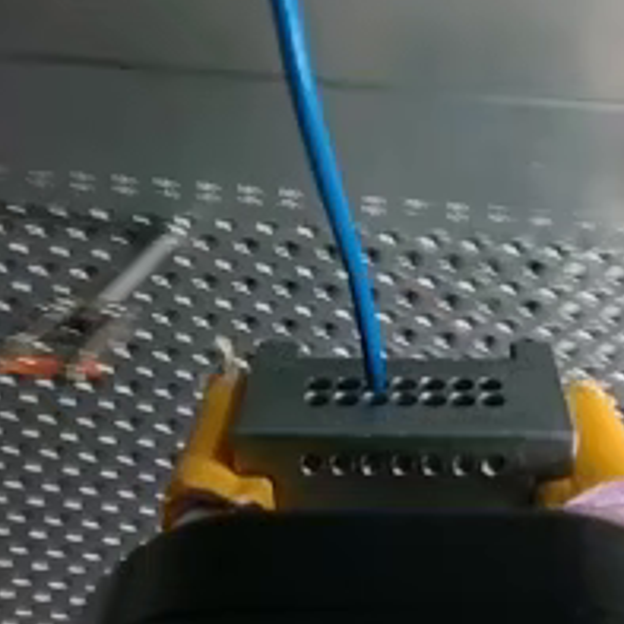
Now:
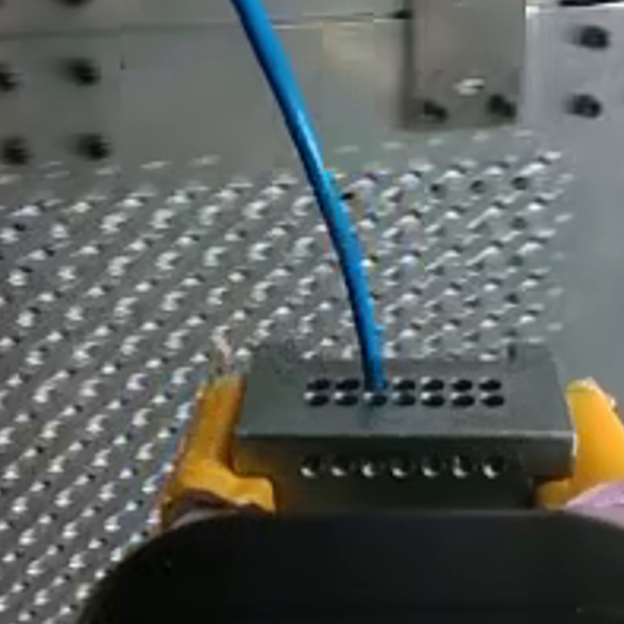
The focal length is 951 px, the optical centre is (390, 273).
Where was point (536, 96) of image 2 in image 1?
out of view
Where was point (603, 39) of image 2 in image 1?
out of view
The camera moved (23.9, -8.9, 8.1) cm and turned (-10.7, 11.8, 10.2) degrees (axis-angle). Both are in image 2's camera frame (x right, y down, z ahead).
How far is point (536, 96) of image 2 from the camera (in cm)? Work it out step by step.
Same point in image 1: out of view, so can't triangulate
Depth by eye ~ 41.7 cm
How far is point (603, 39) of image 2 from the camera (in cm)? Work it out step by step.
Same point in image 1: out of view, so can't triangulate
Depth by eye ~ 40.9 cm
